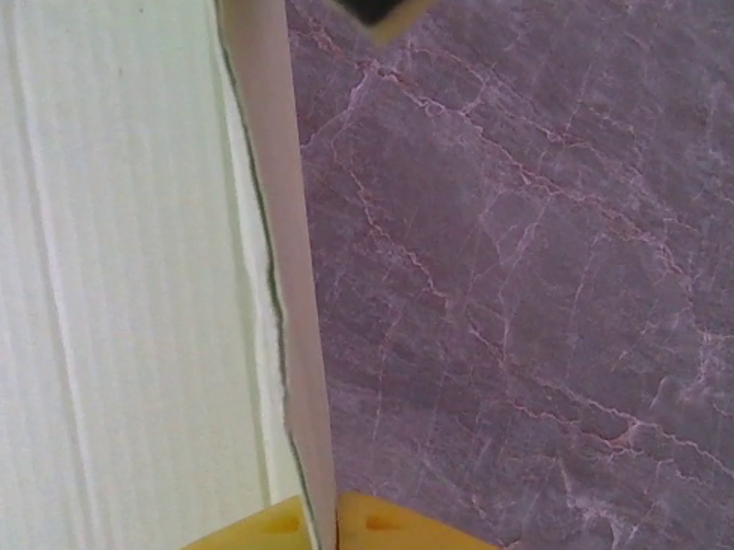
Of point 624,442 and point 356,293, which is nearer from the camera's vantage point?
point 356,293

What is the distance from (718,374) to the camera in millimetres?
207

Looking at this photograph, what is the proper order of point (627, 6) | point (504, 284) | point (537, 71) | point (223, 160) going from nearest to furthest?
point (223, 160) < point (504, 284) < point (537, 71) < point (627, 6)

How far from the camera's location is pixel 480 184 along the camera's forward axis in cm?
18.8

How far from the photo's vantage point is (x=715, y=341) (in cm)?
20.9

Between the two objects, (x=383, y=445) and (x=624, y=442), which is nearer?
(x=383, y=445)

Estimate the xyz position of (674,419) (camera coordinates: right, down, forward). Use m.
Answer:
(0.101, 0.048, 0.197)

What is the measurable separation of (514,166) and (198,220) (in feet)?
0.338

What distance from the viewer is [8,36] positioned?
142 millimetres

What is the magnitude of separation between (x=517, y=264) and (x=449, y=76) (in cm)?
6.4

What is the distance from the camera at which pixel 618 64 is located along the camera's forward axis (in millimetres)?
218

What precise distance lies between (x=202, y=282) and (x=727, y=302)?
0.598 ft

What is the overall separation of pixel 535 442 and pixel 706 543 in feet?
0.233

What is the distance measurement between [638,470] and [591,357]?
0.127 ft

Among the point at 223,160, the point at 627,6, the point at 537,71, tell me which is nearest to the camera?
the point at 223,160

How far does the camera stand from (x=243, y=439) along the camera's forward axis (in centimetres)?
14.6

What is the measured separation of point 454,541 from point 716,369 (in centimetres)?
17.3

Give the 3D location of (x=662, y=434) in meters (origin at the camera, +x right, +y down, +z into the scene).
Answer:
(0.096, 0.052, 0.194)

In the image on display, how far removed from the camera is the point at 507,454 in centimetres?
17.4

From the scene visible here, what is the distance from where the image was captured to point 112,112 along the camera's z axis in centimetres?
14.8

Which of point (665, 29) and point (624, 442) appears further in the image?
point (665, 29)

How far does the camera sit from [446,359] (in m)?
0.173

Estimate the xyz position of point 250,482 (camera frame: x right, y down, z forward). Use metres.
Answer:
(-0.029, 0.052, 0.145)
